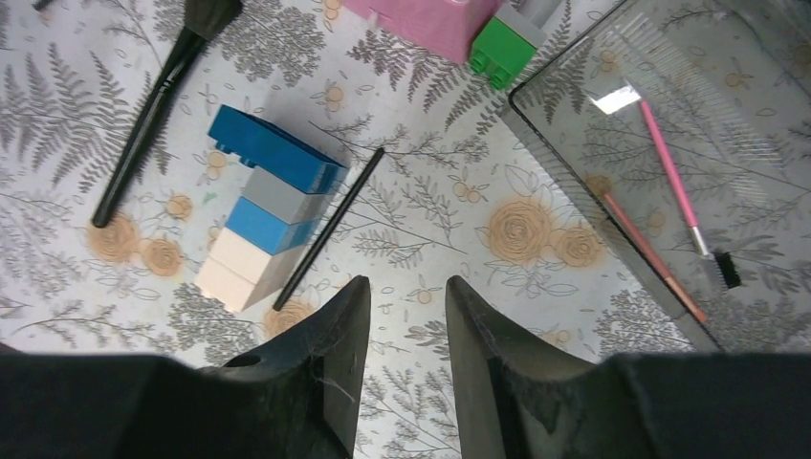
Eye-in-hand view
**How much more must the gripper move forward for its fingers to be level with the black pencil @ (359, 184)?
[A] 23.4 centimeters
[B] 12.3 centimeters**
B

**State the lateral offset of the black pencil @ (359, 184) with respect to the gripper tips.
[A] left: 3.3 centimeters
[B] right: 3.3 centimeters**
A

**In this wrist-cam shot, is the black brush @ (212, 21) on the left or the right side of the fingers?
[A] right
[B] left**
B

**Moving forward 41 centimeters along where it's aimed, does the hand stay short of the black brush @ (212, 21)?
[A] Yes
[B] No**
B

